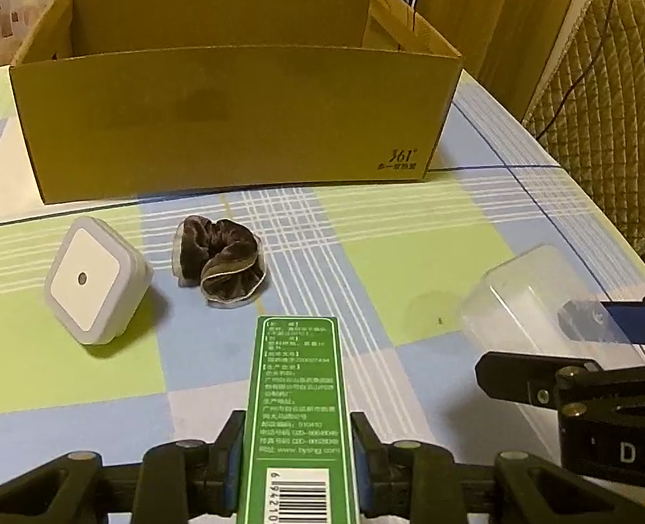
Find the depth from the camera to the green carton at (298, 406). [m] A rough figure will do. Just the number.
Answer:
0.13
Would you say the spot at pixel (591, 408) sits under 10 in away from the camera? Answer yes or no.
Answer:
yes
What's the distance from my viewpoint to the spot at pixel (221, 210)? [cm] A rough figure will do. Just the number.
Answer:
38
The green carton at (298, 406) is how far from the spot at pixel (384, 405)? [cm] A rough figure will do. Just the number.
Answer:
17
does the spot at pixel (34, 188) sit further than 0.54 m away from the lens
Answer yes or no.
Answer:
no
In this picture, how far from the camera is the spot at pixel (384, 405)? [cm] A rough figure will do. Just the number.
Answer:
29
